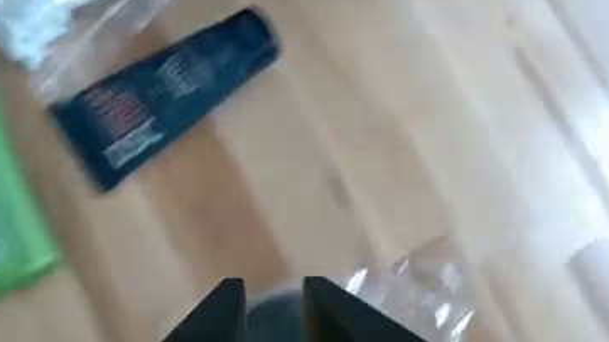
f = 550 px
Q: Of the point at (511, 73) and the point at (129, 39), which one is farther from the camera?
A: Looks like the point at (511, 73).
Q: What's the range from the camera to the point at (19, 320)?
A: About 20.2 cm.
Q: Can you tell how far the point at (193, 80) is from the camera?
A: Estimated at 23.7 cm.
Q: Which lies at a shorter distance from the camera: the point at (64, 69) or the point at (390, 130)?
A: the point at (64, 69)
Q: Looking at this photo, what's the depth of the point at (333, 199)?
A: 26.6 cm, roughly.
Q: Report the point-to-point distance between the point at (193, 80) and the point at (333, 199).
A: It's about 8.7 cm.
